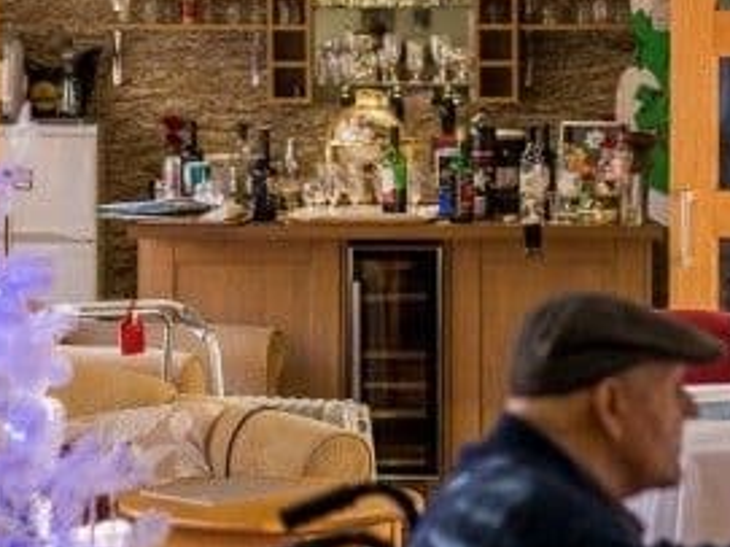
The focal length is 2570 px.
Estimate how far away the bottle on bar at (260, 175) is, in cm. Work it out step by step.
Edges: (260, 128), (263, 222)
Actual size ≈ 36.6 cm
Apparent size = √((263 - 260)² + (222 - 128)²) = 94 px
Depth = focal length · actual size / apparent size = 2570 · 36.6 / 94 = 1000.7 cm
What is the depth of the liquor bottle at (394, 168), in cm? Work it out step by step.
Edges: (393, 134), (393, 212)
Actual size ≈ 32.0 cm
Apparent size = 212 - 134 = 78 px
Depth = focal length · actual size / apparent size = 2570 · 32.0 / 78 = 1054.4 cm
